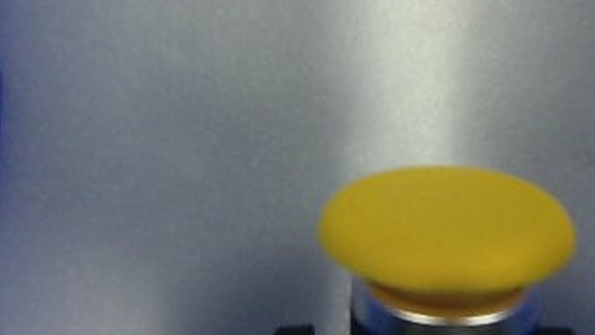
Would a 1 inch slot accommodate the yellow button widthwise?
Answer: No.
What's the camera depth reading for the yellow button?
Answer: 5.5 inches.
